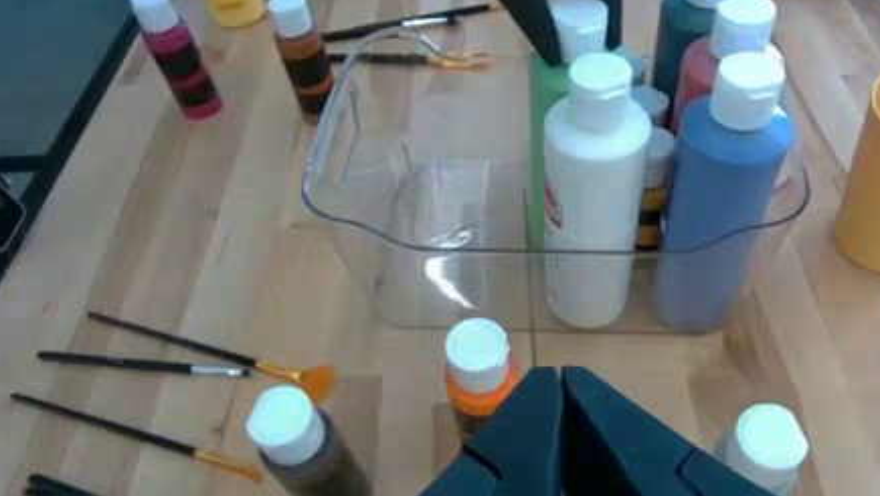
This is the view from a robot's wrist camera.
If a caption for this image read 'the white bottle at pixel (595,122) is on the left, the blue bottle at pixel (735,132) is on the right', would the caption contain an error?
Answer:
no
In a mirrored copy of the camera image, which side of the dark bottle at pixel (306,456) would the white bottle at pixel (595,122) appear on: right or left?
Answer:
left
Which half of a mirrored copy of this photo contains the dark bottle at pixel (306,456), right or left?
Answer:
right
